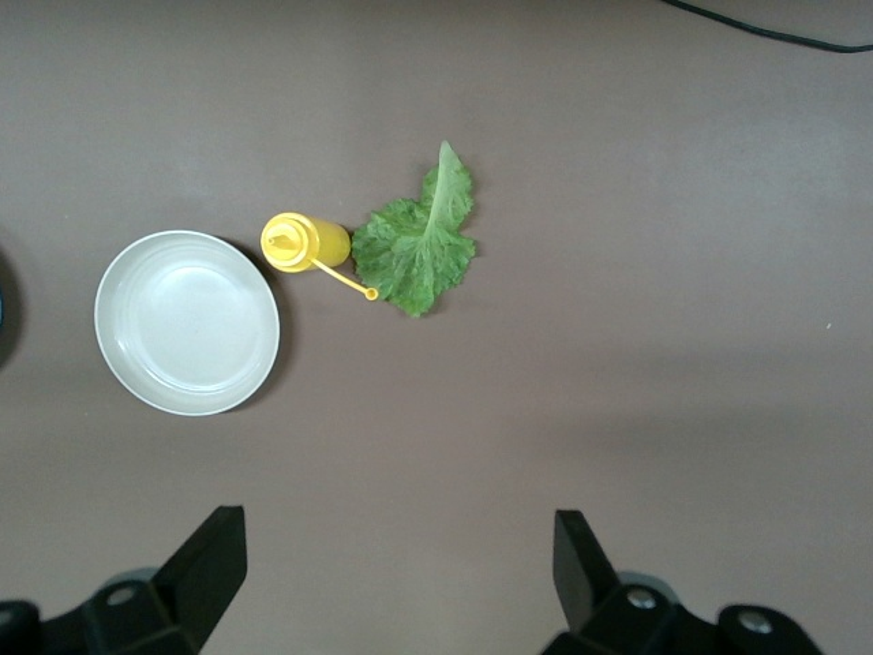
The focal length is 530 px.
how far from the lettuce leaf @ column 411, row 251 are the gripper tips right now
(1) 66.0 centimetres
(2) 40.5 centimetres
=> (2) 40.5 centimetres
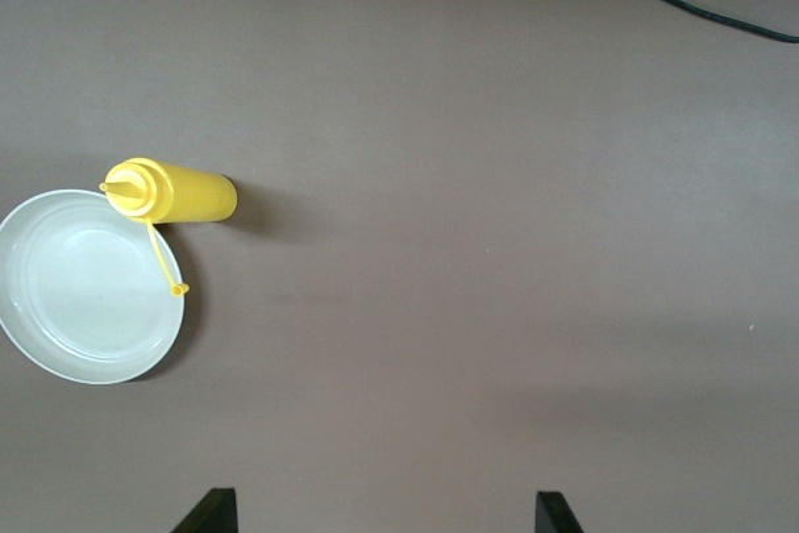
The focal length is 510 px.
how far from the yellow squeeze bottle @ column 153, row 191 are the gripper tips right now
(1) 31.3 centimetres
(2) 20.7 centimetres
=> (1) 31.3 centimetres
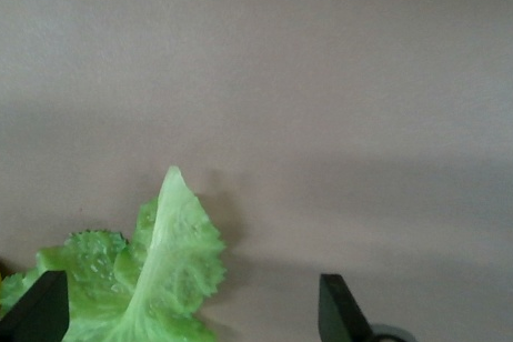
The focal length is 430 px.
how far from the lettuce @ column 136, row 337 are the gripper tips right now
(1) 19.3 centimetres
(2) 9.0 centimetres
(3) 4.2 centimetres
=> (2) 9.0 centimetres
